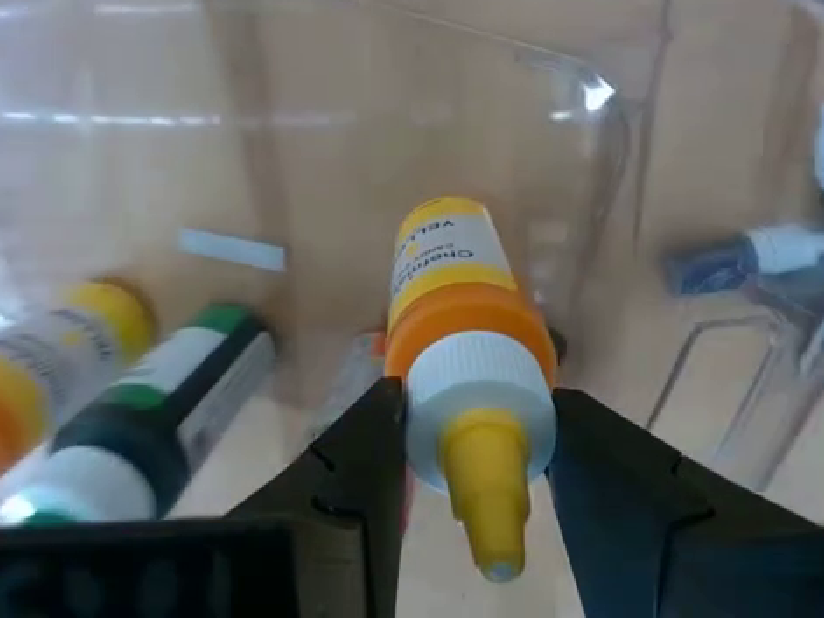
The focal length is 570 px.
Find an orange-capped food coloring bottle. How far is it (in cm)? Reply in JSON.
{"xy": [471, 349], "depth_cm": 9.7}
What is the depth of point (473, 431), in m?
0.089
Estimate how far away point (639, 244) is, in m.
0.195
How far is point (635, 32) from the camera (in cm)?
17.1
